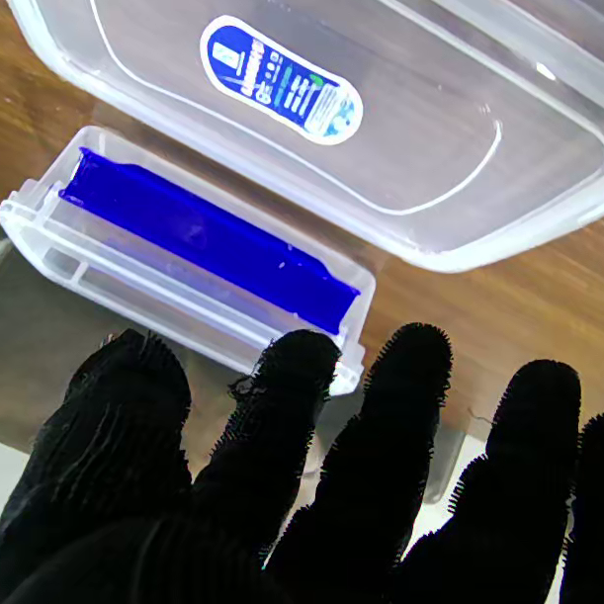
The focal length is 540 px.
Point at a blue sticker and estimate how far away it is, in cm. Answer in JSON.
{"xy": [256, 70], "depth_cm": 18.0}
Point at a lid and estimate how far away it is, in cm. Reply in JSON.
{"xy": [124, 226], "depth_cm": 26.1}
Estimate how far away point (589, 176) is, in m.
0.161
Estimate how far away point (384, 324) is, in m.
0.389
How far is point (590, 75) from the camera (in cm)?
13.2
